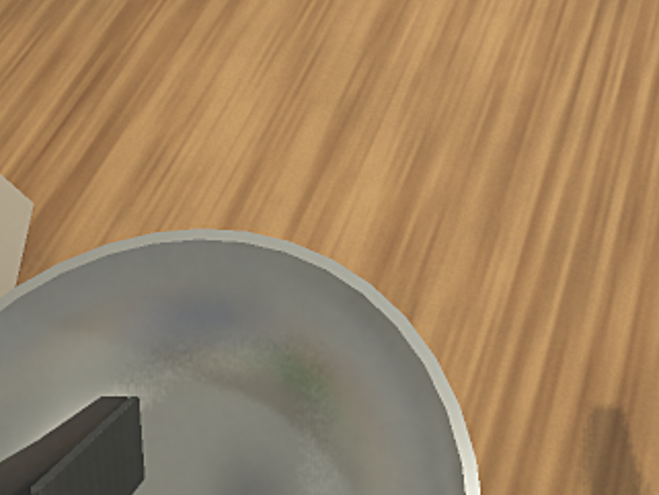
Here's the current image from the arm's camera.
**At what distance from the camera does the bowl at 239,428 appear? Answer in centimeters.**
Around 17.1 centimeters.

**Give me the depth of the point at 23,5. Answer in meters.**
Somewhere near 0.259 meters.

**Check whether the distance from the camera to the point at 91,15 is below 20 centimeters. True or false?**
False

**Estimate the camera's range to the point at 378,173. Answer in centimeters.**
The point at 378,173 sits about 20.4 centimeters away.

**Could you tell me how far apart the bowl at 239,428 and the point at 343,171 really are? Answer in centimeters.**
Approximately 8.5 centimeters.

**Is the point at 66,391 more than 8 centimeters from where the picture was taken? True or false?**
True

